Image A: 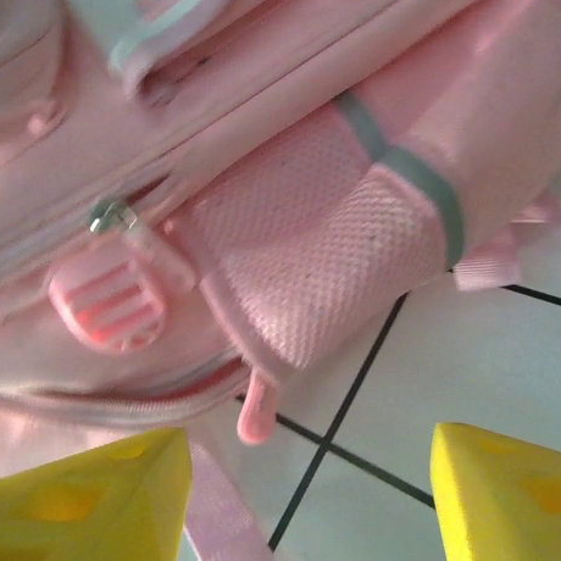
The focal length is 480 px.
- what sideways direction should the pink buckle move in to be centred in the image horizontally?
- right
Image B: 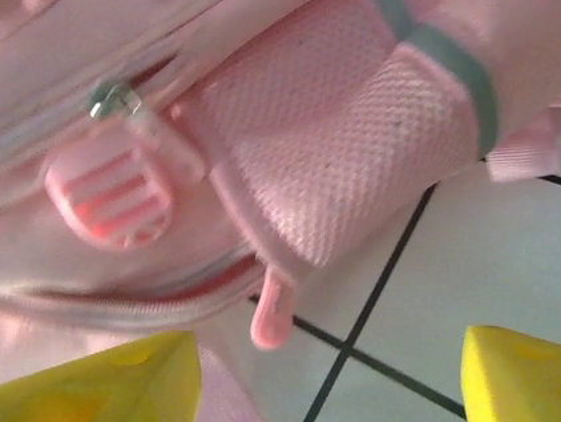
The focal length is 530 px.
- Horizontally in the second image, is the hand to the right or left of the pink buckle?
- right
